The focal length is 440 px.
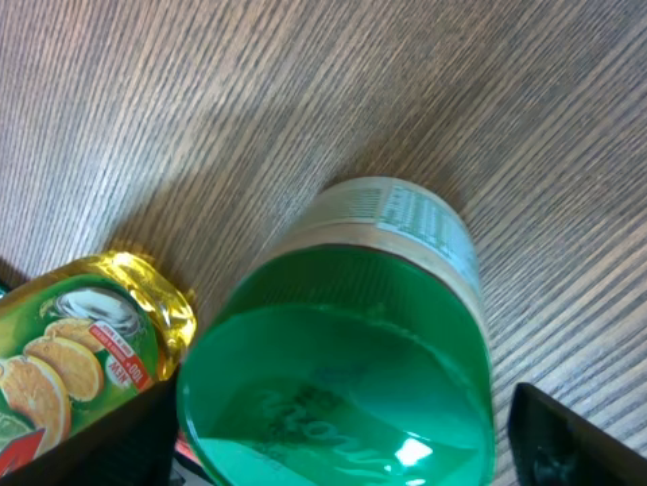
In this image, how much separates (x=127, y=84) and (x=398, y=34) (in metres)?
0.098

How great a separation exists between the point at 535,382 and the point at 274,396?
0.425 ft

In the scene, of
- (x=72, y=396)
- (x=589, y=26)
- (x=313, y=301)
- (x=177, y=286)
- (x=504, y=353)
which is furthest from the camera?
(x=177, y=286)

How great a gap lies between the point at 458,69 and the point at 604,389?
131mm

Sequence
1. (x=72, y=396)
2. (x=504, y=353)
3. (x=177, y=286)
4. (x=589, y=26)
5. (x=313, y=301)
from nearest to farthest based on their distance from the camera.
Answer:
1. (x=313, y=301)
2. (x=589, y=26)
3. (x=72, y=396)
4. (x=504, y=353)
5. (x=177, y=286)

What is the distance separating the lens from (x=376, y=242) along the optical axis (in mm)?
94

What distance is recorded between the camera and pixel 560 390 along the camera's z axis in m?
0.166

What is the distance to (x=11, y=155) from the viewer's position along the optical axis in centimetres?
18.7

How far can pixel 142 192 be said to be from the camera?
6.99 inches

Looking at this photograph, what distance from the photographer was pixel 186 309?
19.0 centimetres

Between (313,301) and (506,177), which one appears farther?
(506,177)

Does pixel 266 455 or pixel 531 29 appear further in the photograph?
pixel 531 29

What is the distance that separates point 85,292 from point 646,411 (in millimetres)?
216

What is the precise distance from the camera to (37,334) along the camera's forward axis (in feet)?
0.470

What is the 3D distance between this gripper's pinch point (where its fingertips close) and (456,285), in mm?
36

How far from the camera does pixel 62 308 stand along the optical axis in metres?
0.155

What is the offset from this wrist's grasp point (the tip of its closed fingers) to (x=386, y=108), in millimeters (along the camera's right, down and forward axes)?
(16, -78, 45)

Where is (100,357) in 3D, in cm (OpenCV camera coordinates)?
(-7.5, 3.9, 15.1)

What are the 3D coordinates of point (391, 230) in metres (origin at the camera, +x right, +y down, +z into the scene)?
(0.016, -0.003, 0.102)

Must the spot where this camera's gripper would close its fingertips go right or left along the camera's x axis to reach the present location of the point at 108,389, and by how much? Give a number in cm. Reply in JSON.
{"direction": "left", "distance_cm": 7.6}

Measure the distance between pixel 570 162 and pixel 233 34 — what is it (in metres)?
0.115

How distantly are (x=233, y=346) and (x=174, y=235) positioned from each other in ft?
0.376

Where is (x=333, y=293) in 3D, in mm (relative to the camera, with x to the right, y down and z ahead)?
(2, 9, 76)

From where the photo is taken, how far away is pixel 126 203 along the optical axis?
0.182 metres

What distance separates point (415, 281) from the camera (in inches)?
3.35

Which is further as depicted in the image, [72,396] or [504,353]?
[504,353]

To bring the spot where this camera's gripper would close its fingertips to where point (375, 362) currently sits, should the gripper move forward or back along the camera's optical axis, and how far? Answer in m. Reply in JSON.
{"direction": "back", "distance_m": 0.022}
